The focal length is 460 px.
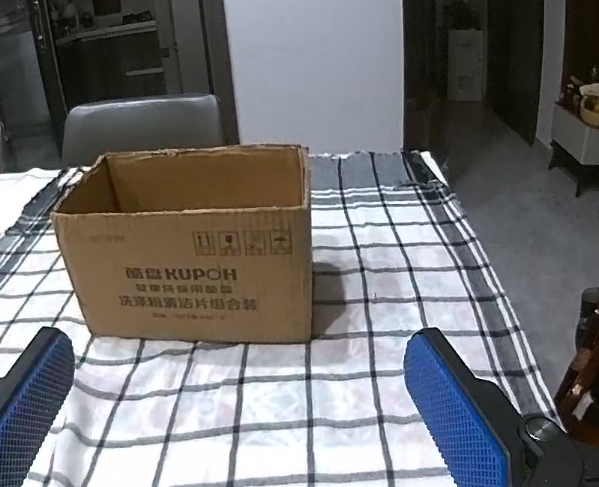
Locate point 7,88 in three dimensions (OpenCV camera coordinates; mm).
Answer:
(-1243, -648, 1612)

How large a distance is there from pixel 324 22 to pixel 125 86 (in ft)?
8.435

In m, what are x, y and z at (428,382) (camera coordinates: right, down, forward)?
(0.033, 0.035, 0.109)

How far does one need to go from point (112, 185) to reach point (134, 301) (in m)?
0.161

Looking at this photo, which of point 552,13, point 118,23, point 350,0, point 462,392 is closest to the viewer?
point 462,392

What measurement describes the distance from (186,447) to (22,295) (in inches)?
12.68

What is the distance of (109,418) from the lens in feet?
1.202

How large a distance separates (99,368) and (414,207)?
1.545 ft

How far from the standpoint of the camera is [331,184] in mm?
735

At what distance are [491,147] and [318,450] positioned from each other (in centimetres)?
269.5

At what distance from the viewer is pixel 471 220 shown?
1960 millimetres

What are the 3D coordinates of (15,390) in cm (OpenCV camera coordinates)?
(-5.9, 3.3, 8.2)

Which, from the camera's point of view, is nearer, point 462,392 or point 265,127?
point 462,392

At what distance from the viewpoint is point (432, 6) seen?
127.75 inches

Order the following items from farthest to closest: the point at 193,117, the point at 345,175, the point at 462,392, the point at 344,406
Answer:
the point at 193,117, the point at 345,175, the point at 344,406, the point at 462,392

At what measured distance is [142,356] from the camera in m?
0.433

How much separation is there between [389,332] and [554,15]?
2.520 m

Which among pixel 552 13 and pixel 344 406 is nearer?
pixel 344 406

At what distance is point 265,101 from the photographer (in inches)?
60.70

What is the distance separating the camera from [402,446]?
342 mm

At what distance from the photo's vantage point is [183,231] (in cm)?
37.3

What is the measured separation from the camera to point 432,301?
1.606 ft

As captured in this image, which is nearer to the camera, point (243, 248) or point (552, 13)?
point (243, 248)
